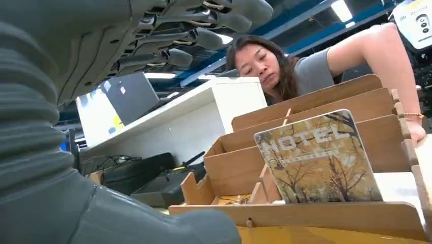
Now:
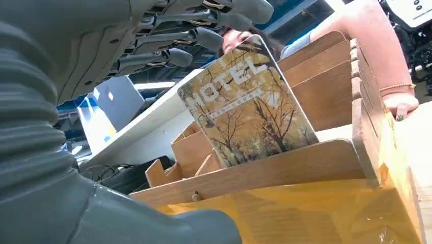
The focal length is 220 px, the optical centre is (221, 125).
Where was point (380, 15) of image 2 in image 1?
[398, 45]
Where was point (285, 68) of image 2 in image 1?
[320, 100]
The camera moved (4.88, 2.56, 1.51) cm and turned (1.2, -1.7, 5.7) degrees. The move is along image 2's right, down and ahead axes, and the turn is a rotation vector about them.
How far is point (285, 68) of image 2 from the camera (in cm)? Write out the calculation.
Same point in image 1: (320, 100)
Lens distortion: small
Without the rotation = (320, 100) rotated by (-1.2, 1.7, -5.7) degrees = (325, 94)
Parallax in x = 325 - 285 = 40 px
Pixels from centre = 325 - 221 = 104 px
Depth = (focal length * move right - pixels from centre * move ahead) / parallax = (220 * 4.88 - 104 * 1.51) / 40 = (1073.6 - 157.04) / 40 = 916.56 / 40 = 22.9 cm
